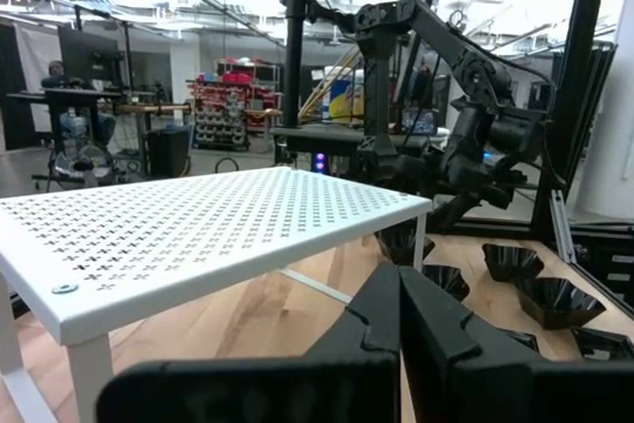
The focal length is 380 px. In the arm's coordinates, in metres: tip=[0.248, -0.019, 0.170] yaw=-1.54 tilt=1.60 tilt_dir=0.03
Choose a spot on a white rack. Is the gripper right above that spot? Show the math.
White rack: at (201, 229)
Spot straight below the gripper: (387, 415)
Offset right in the image ≈ -0.124 m
Offset up in the image ≈ 0.151 m
Image right, in the arm's axes = (cos(yaw), sin(yaw)) = (cos(-1.54), sin(-1.54)) = (0.031, -1.000)
Image up, in the arm's axes = (-sin(yaw), cos(yaw)) = (1.000, 0.031)
Move = offset right * image right + offset up * image up = -0.124 * (0.031, -1.000) + 0.151 * (1.000, 0.031) = (0.147, 0.129) m
Goal = tip + move = (0.248, -0.019) + (0.147, 0.129) = (0.395, 0.110) m
Length of the move = sqrt(0.147^2 + 0.129^2) = 0.196 m
Lined up (within 0.02 m)? 0.196 >= 0.02, so no
